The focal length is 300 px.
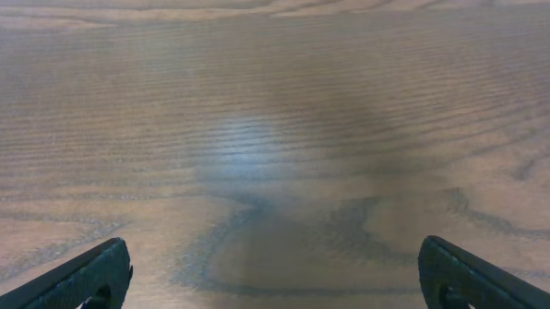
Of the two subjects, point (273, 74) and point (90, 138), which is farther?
point (273, 74)

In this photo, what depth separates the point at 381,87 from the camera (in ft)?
0.787

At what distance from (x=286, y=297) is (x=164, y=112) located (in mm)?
152

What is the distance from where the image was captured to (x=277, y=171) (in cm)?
20.2

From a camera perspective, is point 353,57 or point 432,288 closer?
point 432,288

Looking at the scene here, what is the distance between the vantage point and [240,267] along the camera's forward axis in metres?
0.173

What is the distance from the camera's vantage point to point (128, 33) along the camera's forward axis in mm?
256

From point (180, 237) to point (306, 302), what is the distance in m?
0.082

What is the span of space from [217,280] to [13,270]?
116 millimetres

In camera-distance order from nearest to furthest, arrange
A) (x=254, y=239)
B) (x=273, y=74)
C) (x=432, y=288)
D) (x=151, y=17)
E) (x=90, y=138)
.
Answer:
(x=432, y=288), (x=254, y=239), (x=90, y=138), (x=273, y=74), (x=151, y=17)

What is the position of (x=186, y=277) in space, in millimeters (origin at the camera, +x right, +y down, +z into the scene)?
(-50, 70, 170)

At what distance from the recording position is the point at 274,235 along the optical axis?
0.183m

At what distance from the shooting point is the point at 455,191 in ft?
0.660

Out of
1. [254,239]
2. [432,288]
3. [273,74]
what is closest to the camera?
[432,288]

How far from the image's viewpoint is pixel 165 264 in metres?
0.172

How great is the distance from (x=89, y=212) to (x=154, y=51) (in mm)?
140

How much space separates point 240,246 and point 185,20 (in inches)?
8.11

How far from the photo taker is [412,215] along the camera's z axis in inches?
7.57

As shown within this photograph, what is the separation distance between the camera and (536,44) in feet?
0.888

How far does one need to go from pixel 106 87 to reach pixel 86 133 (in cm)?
4.2

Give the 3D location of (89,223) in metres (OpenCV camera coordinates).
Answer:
(-0.114, 0.042, 0.180)

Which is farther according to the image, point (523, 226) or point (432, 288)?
point (523, 226)

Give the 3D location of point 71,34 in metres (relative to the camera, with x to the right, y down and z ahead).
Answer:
(-0.177, -0.104, 0.253)
